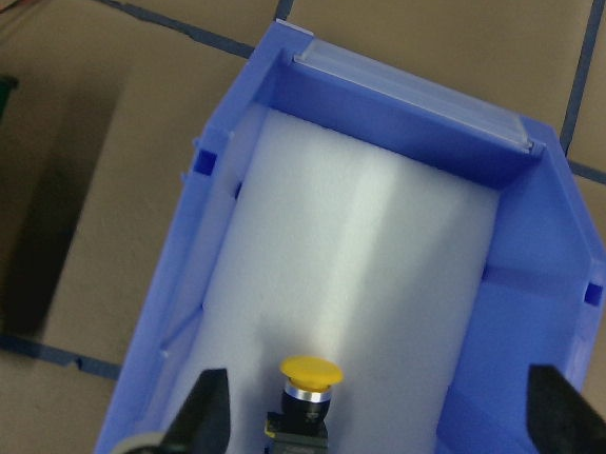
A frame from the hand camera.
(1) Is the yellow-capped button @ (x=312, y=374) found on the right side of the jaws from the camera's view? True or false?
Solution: false
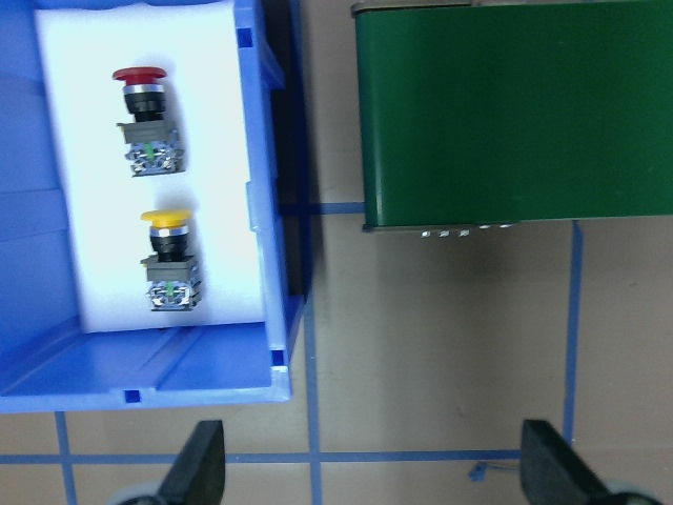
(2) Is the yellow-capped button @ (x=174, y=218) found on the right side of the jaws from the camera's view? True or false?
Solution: false
